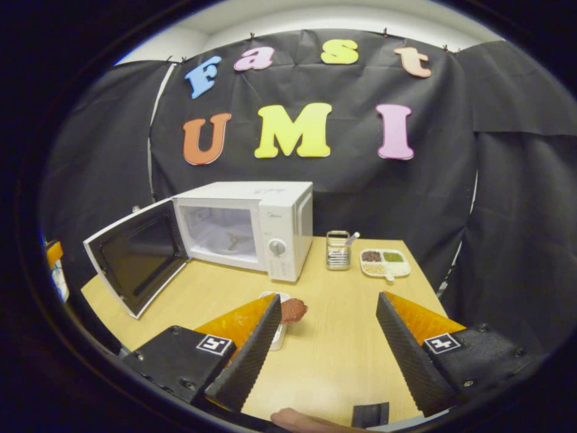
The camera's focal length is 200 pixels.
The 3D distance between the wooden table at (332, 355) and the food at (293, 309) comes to 13.4 cm.
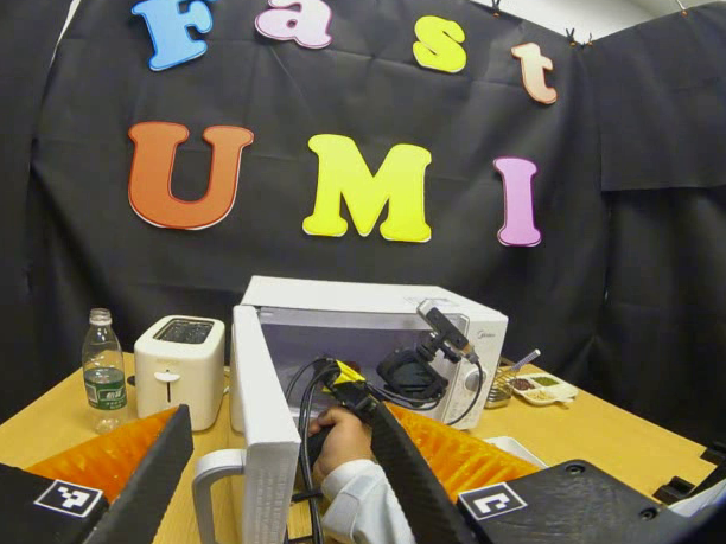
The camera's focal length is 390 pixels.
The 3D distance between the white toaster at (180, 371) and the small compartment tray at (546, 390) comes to 73.3 cm.
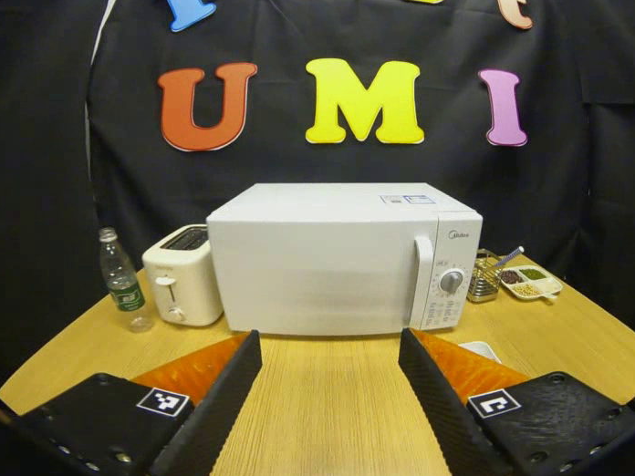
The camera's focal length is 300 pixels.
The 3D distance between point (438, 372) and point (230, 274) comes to 35.7 cm.
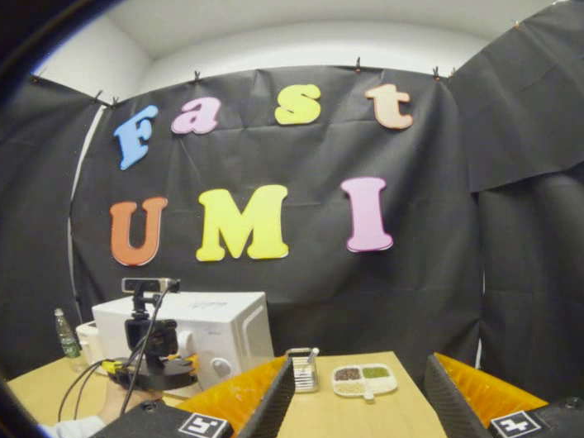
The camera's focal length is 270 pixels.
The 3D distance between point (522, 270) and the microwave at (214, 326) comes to 88.7 cm.
